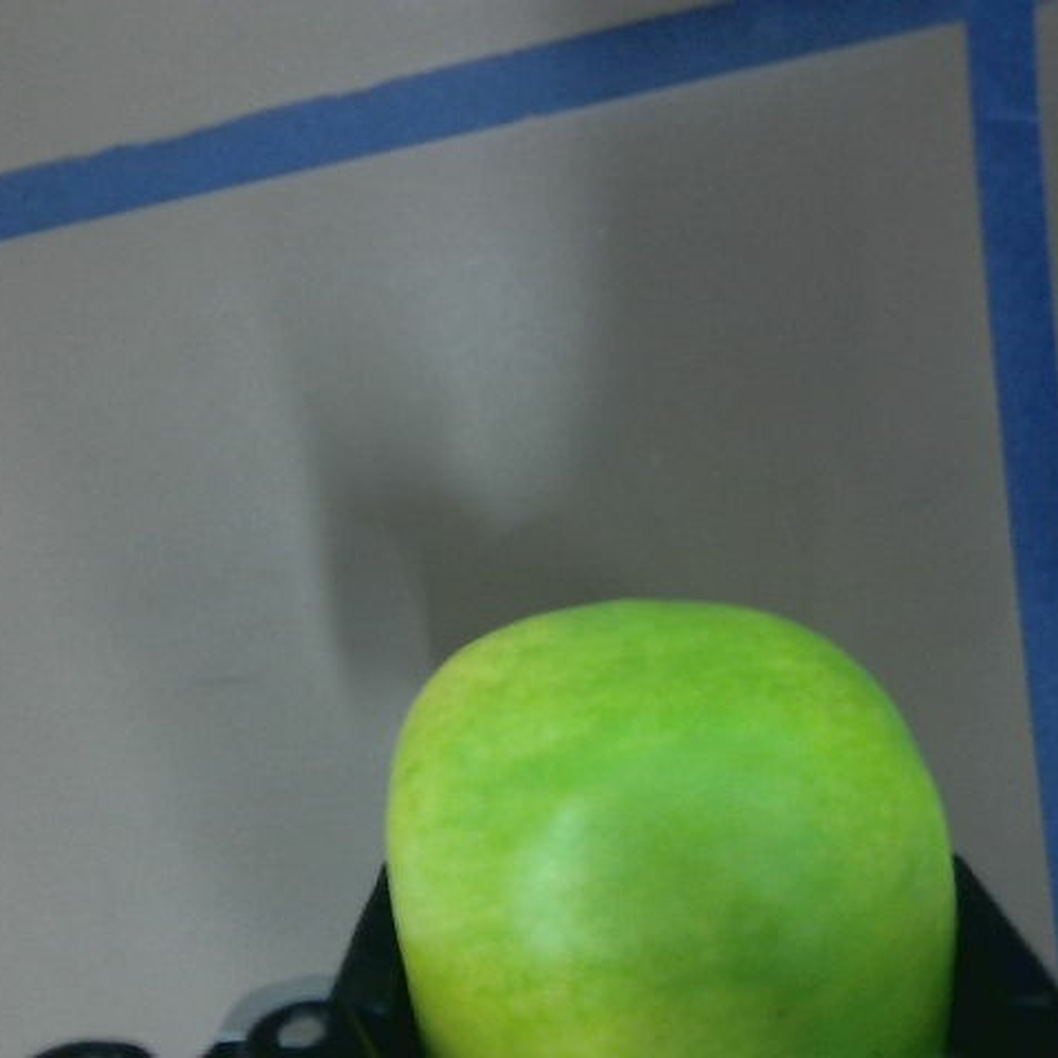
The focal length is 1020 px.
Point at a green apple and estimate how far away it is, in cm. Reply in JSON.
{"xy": [668, 847], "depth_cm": 13.4}
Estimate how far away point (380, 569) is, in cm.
17.8
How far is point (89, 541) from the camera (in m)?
0.18
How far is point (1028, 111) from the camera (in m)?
0.15
